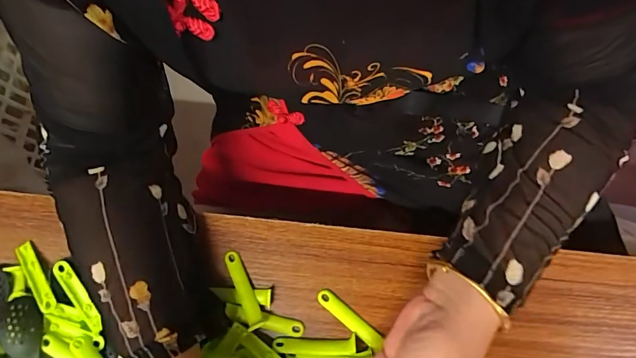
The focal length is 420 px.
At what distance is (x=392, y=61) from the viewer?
0.983 ft

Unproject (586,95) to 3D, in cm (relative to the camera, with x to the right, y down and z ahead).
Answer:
(20.0, -6.2, 30.8)

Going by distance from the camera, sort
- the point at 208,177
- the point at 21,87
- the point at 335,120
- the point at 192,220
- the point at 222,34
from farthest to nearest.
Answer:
the point at 21,87 → the point at 208,177 → the point at 335,120 → the point at 192,220 → the point at 222,34

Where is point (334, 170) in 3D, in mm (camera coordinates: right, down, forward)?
(20, -10, 496)

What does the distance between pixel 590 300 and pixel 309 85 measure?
33.5 cm

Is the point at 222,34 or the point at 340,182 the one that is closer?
the point at 222,34

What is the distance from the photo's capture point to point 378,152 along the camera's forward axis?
46.7cm

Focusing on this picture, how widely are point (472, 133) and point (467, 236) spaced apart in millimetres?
207

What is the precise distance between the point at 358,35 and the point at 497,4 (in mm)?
88

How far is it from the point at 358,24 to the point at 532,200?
17.6 cm

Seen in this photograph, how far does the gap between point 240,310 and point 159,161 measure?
159 millimetres

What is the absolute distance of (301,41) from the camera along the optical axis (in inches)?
12.00

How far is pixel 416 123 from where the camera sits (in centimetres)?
44.0

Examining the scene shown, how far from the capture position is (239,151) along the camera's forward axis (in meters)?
0.536

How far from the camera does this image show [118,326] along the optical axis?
0.317m

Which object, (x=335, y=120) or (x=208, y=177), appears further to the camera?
(x=208, y=177)

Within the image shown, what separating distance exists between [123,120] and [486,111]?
38.1 cm

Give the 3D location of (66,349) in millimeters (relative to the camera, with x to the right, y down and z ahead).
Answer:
(-230, 155, 389)

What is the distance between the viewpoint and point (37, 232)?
418 millimetres

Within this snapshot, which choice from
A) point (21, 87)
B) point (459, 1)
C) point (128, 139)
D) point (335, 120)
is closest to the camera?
point (459, 1)

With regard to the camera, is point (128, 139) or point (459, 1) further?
point (128, 139)

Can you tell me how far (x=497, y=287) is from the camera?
287mm

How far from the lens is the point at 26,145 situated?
89.7cm
